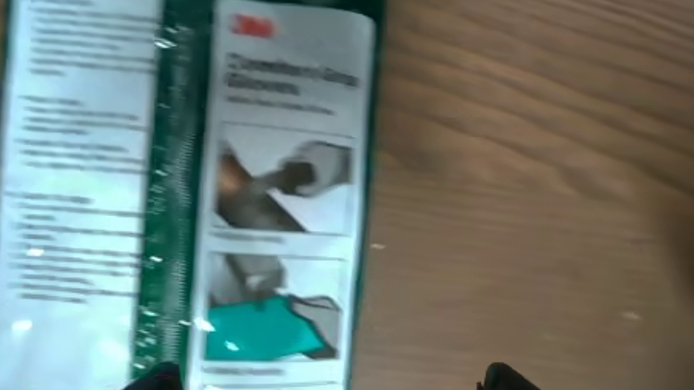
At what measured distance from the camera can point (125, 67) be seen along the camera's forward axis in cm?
17.5

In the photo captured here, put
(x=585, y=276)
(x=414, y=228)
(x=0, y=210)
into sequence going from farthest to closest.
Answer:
1. (x=585, y=276)
2. (x=414, y=228)
3. (x=0, y=210)

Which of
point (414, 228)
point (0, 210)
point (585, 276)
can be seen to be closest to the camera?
point (0, 210)

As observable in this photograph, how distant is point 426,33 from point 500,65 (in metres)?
0.037

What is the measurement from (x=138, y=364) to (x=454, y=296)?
0.132m

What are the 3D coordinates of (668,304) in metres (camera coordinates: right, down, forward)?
(0.160, 0.055, 0.250)

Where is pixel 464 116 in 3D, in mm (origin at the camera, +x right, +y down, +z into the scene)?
(52, -34, 223)

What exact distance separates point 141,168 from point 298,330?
0.081m

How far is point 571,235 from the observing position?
0.236 m

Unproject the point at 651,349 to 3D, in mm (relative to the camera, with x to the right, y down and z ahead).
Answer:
(150, 76, 248)

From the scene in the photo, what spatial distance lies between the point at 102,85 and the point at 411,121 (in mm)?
121

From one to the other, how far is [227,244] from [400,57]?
0.107m

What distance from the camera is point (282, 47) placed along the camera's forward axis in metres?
0.189

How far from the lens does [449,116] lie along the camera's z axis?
22.1cm

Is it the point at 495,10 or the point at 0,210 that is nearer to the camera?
the point at 0,210

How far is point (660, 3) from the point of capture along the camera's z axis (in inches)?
9.80

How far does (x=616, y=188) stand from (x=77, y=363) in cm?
24.2

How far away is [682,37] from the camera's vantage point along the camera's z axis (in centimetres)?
25.2

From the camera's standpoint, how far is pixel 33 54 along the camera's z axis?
0.561ft

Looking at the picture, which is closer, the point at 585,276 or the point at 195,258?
the point at 195,258

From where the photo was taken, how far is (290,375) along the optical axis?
0.183 m

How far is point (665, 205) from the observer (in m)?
0.250

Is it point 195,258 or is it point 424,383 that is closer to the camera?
point 195,258
